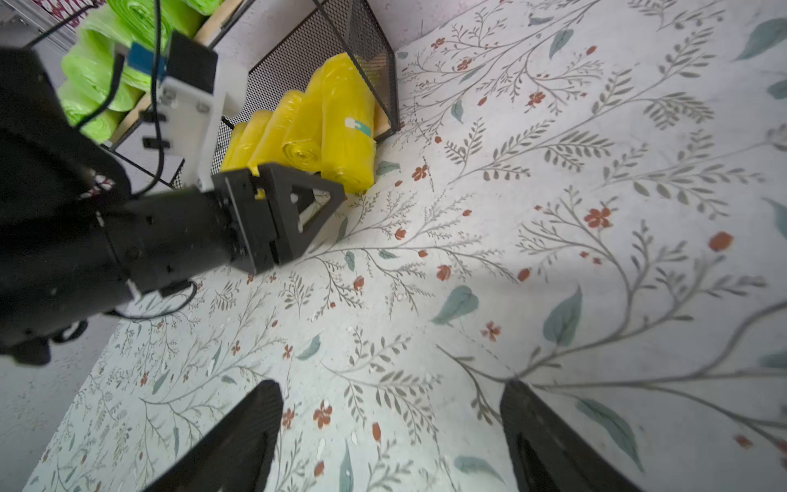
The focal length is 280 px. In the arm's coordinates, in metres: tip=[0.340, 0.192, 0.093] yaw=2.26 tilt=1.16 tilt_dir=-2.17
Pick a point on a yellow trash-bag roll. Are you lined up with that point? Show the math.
Yellow trash-bag roll: at (348, 99)
Spot straight below the gripper: (471, 418)
Error right in the picture ≈ -0.060 m
Error up in the picture ≈ 0.251 m
Picture right, in the arm's axes = (cos(yaw), sin(yaw)) = (cos(2.26), sin(2.26)) = (-0.636, 0.772)
Picture up, in the arm's axes = (-sin(yaw), cos(yaw)) = (-0.772, -0.636)
Move = error right × picture right + error up × picture up = -0.060 × (-0.636, 0.772) + 0.251 × (-0.772, -0.636) = (-0.156, -0.206) m
New position = tip + move = (0.340, 0.192) + (-0.156, -0.206) = (0.184, -0.014) m
Length of the move = √((-0.156)² + (-0.206)²) = 0.258 m
Lined up (within 0.02 m)? 0.258 ≥ 0.02, so no
